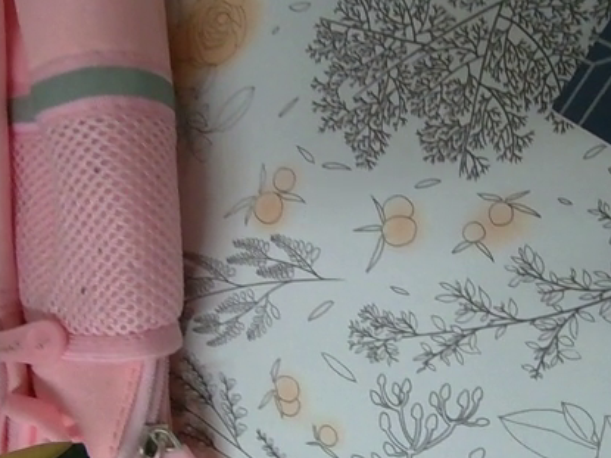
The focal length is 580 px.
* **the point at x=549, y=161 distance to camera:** 14.5 cm.
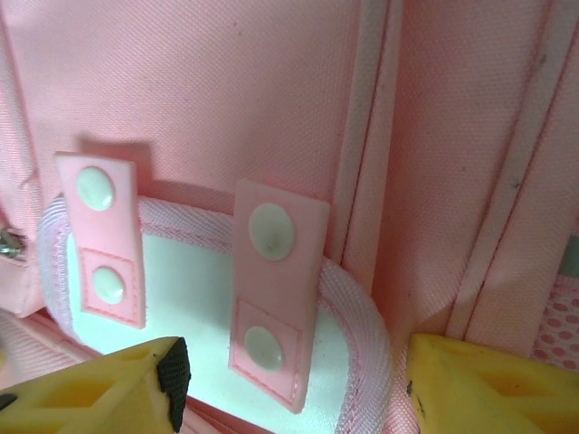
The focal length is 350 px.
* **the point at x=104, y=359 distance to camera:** 7.6 cm.
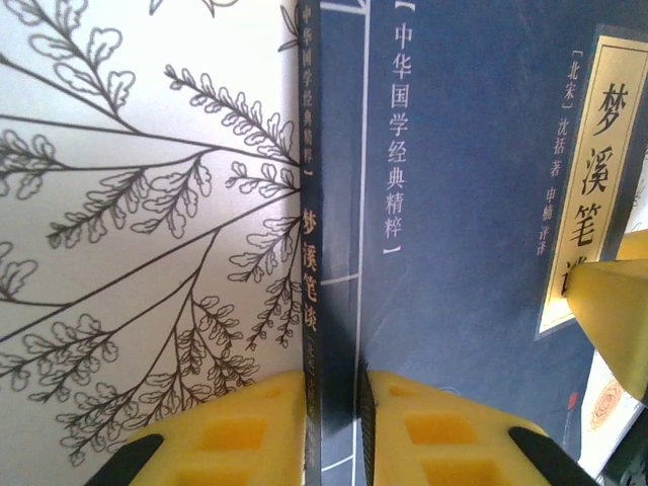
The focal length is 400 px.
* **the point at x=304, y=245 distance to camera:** 8.2 cm.
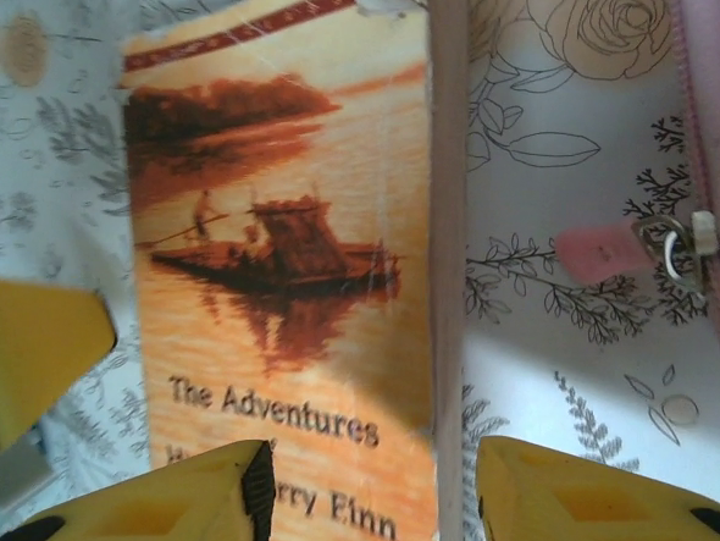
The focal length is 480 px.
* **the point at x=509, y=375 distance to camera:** 12.4 cm.
